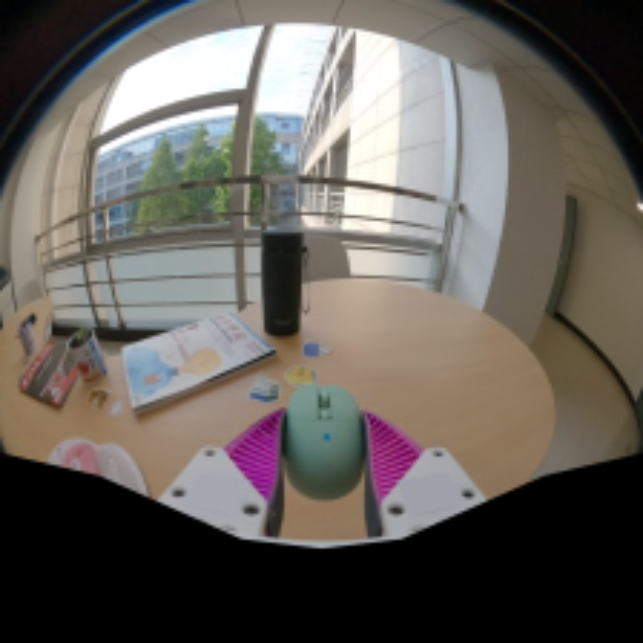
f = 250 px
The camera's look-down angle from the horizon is 28 deg.
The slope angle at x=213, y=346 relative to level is 1 deg.
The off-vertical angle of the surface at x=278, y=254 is 6 deg.
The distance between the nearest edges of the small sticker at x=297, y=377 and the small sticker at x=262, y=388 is 0.8 in.
